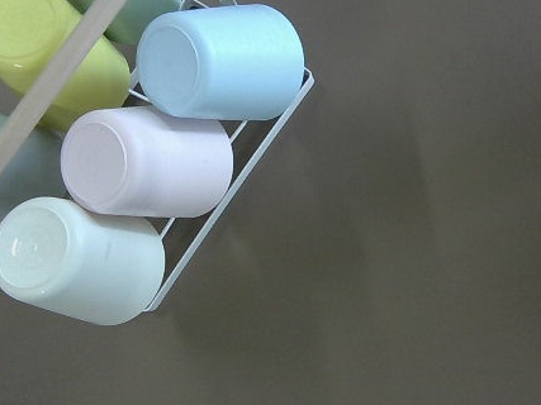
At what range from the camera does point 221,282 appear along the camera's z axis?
461 mm

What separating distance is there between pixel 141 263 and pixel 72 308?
4.5 cm

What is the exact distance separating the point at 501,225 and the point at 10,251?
1.055 feet

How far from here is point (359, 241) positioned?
44.2 centimetres

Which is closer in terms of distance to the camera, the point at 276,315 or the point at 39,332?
the point at 276,315

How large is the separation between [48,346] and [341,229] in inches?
9.95

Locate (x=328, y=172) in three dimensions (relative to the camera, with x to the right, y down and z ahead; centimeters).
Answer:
(4.5, -2.3, 45.4)

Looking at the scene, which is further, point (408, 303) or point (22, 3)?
point (408, 303)

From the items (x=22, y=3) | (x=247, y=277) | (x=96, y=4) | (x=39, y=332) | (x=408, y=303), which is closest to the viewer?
(x=96, y=4)

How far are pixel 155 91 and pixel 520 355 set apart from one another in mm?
302

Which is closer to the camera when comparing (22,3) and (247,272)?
(22,3)

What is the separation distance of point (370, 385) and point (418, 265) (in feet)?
0.307

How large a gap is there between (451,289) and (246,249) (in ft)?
0.514

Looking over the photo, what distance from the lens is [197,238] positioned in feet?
1.511

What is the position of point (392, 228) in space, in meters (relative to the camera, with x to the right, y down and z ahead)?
(0.091, 0.019, 0.438)

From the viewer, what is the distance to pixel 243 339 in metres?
0.450

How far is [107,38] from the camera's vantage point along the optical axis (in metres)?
0.409

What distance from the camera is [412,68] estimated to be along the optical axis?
45.2 centimetres

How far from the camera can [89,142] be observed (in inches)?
12.95

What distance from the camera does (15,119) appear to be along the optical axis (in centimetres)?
32.3

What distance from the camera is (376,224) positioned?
0.441 meters

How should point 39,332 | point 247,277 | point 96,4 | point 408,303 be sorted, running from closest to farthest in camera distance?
point 96,4 → point 408,303 → point 247,277 → point 39,332

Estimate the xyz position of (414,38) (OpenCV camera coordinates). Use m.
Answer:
(0.113, -0.129, 0.455)
